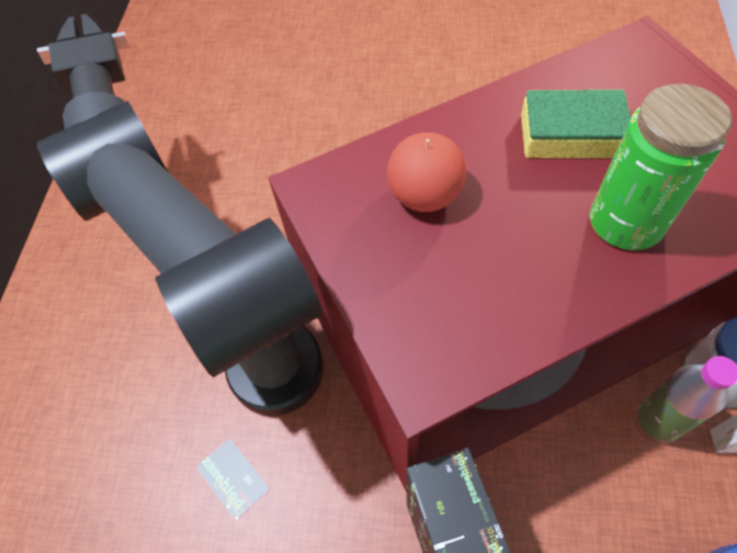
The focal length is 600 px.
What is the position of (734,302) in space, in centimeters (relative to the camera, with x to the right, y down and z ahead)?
(47.3, 3.3, 78.9)

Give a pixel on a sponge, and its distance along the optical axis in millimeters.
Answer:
(574, 123), 608 millimeters

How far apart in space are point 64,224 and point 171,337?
0.298 m

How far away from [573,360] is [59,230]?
806 mm

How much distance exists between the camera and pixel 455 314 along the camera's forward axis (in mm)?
549

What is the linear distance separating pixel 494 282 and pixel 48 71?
855 millimetres

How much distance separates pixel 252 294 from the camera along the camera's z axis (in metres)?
0.469

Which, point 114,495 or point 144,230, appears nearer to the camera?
point 144,230

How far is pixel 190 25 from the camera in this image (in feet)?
3.913

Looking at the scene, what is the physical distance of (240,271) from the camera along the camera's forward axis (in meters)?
0.470

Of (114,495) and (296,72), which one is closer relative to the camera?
(114,495)

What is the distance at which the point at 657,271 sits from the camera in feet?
1.835

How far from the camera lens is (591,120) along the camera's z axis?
60.9 centimetres

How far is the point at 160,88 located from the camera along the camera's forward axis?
1.108 m

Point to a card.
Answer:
(233, 478)

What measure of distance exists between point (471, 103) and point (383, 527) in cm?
50.4

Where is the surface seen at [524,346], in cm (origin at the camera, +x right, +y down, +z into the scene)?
(13.7, 6.1, 53.0)

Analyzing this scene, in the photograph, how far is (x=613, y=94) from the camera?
2.046 ft
